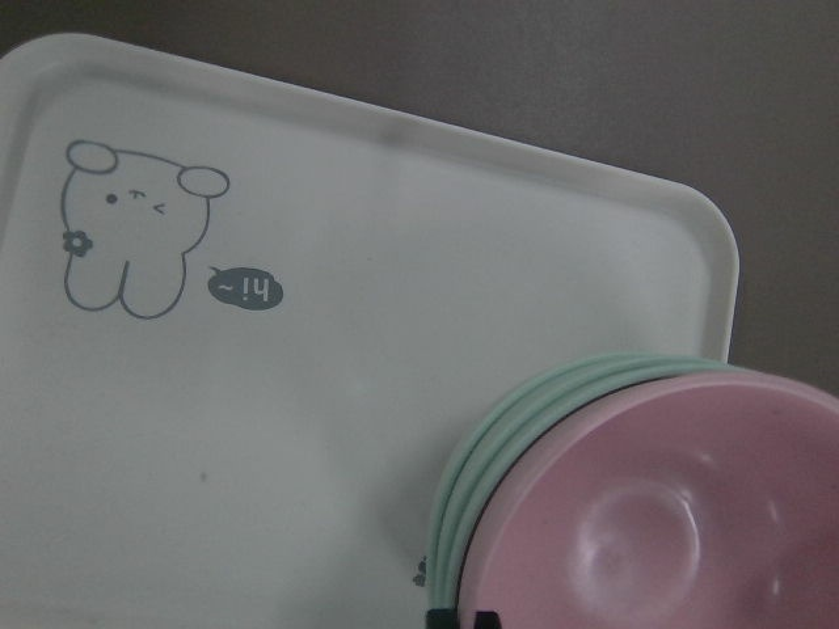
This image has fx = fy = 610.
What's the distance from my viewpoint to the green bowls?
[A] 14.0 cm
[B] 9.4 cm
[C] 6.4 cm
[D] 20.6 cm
D
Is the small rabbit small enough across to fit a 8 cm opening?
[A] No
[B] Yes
B
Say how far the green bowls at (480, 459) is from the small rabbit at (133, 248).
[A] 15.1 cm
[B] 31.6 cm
A
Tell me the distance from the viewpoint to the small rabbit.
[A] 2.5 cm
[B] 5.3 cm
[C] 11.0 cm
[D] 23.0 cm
D
